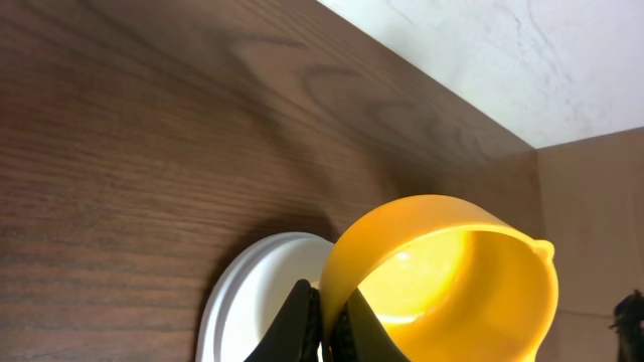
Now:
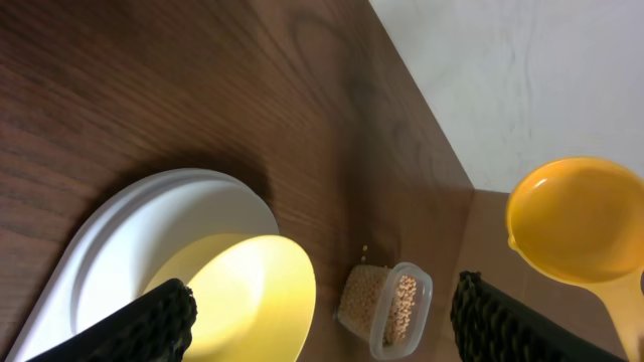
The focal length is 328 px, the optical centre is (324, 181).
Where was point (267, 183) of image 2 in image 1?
[329, 223]
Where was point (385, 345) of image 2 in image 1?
hidden
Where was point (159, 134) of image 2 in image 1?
[233, 218]
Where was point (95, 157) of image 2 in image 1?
[195, 255]
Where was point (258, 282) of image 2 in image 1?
hidden
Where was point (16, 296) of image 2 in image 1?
out of view
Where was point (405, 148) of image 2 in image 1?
[445, 141]
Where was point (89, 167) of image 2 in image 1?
[193, 264]
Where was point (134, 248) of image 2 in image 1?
[247, 318]
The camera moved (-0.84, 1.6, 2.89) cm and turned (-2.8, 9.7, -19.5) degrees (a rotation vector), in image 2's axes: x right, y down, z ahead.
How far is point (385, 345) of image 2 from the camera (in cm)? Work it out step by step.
Match in image 1: hidden, so can't triangulate
Depth by eye ≈ 43.7 cm
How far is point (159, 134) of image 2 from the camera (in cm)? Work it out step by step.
Match in image 1: (233, 218)
Lens distortion: small
Without the rotation = (233, 218) rotated by (2.8, -9.7, 19.5) degrees = (166, 160)
Parallax in y = 160 - 134 = 26 px
Pixels from centre = 160 - 181 = -21 px
Depth = (focal length · move down - pixels from centre · move ahead) / parallax = (328 · 1.6 - (-21) · 2.89) / 26 = (524.8 - (-60.69)) / 26 = 585.49 / 26 = 22.5 cm
